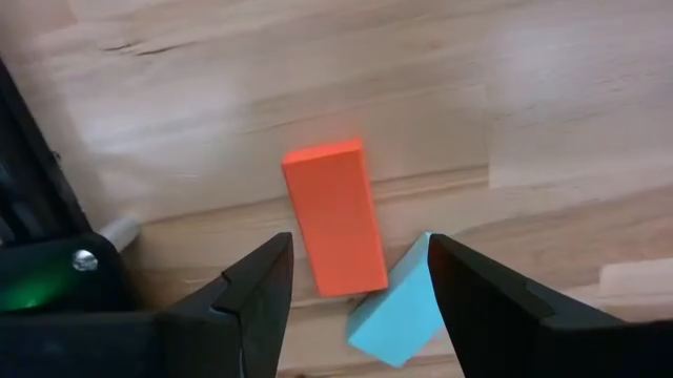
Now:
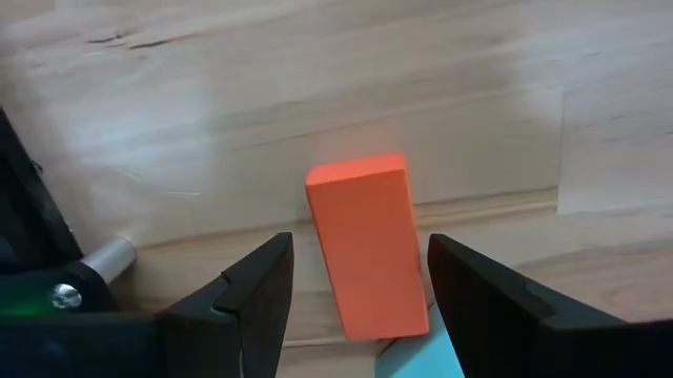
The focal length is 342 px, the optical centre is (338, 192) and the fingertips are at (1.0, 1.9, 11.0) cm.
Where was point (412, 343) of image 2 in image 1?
[376, 297]
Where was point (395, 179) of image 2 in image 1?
[353, 159]
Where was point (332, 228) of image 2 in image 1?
[306, 203]
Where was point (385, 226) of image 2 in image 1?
[346, 197]
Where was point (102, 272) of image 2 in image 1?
[113, 241]
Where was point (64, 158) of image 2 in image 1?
[78, 147]
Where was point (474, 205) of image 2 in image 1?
[421, 181]
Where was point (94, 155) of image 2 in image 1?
[104, 145]
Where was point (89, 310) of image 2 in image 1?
[104, 275]
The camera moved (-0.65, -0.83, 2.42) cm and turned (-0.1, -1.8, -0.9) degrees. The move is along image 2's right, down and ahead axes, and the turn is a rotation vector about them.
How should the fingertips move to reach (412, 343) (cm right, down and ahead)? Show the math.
Match in image 1: (376, 297)
Lens distortion: small
Corrected for the turn = (376, 297) rotated by (0.1, 1.8, 0.9) degrees = (385, 297)
Parallax in y = 297 - 343 = -46 px
Pixels from centre = 297 - 192 = 105 px
Depth = (focal length * move down - pixels from centre * move ahead) / parallax = (342 * (-0.83) - 105 * 2.42) / (-46) = (-283.86 - 254.1) / (-46) = -537.96 / (-46) = 11.7 cm
Right of the camera = (x - centre x) * depth / focal length = (412 - 338) * 11.7 / 342 = 2.5 cm
Down from the camera = (y - centre y) * depth / focal length = (343 - 192) * 11.7 / 342 = 5.2 cm
Offset = (right, down, depth) - fingertips = (2.5, 5.2, 11.7) - (1.0, 1.9, 11.0) = (1.5, 3.3, 0.7) cm
Between the fingers? no
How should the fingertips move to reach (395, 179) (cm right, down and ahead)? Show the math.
Match in image 1: (353, 159)
Lens distortion: small
Corrected for the turn = (353, 159) rotated by (0.1, 1.8, 0.9) degrees = (364, 159)
Parallax in x = 364 - 395 = -31 px
Pixels from centre = 364 - 338 = 26 px
Depth = (focal length * move right - pixels from centre * move ahead) / parallax = (342 * (-0.65) - 26 * 2.42) / (-31) = (-222.3 - 62.92) / (-31) = -285.22 / (-31) = 9.2 cm
Right of the camera = (x - centre x) * depth / focal length = (395 - 338) * 9.2 / 342 = 1.5 cm
Down from the camera = (y - centre y) * depth / focal length = (179 - 192) * 9.2 / 342 = -0.3 cm
Offset = (right, down, depth) - fingertips = (1.5, -0.3, 9.2) - (1.0, 1.9, 11.0) = (0.5, -2.2, -1.8) cm
Between the fingers? no
